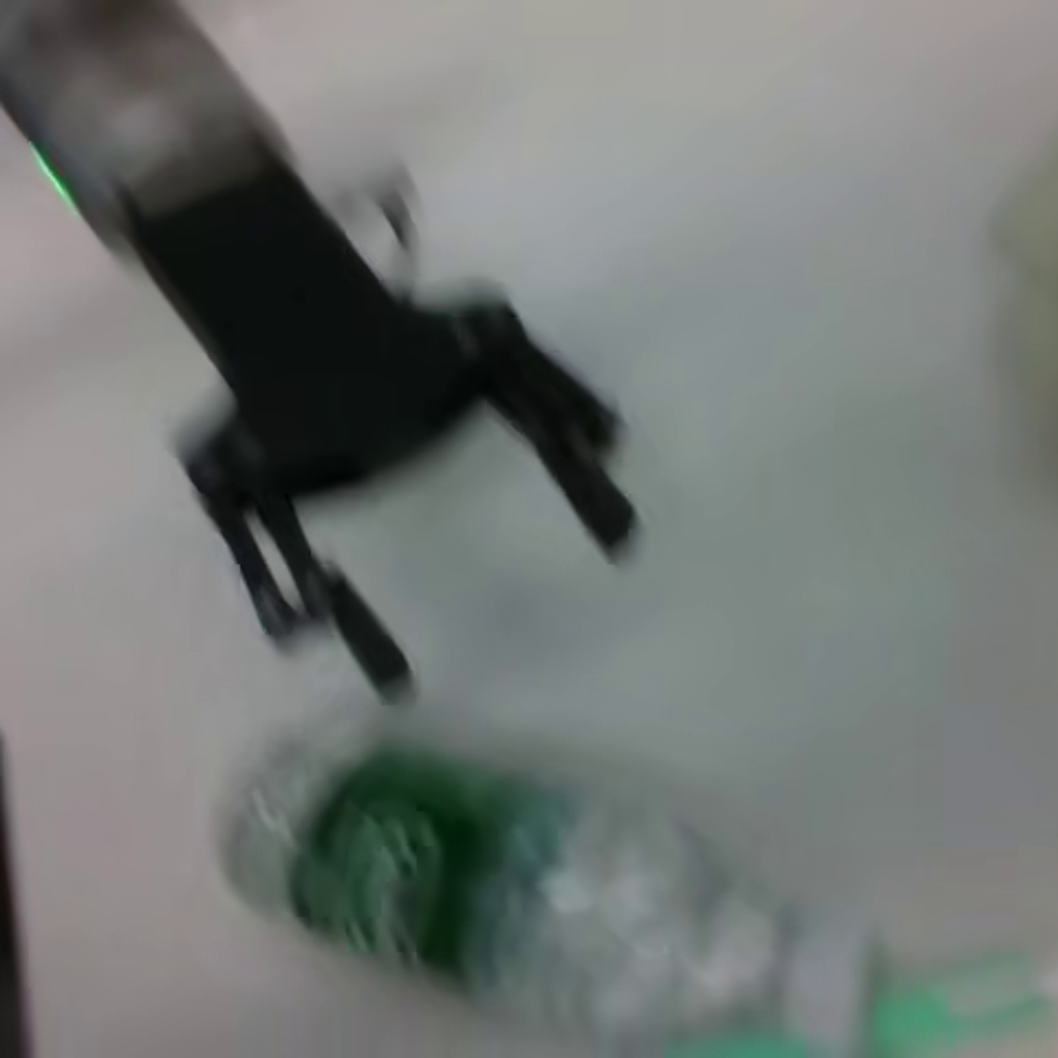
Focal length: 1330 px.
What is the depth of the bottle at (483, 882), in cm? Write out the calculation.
Real size ≈ 16.8 cm
Edge pixels: (232, 810), (865, 993)
Size in the image = √((865 − 232)² + (993 − 810)²) = 659 px
Distance = focal length × real size / size in the image = 1330 × 16.8 / 659 = 33.9 cm
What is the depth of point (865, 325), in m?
0.48
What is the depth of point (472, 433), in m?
0.49
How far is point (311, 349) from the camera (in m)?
0.33
